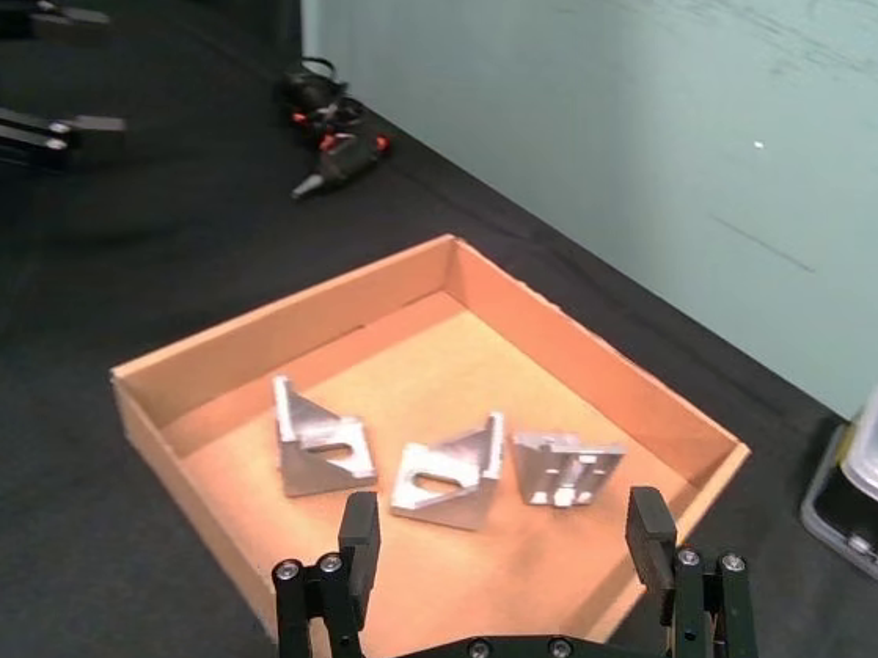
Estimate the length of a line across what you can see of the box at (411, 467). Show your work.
Physical span ≈ 20.1 cm
Edges: (219, 325), (619, 621)
Apparent span = √((619 − 219)² + (621 − 325)²) = 498 px
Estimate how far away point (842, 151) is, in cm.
55.7
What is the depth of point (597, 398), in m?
0.34
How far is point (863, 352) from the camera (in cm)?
60.2
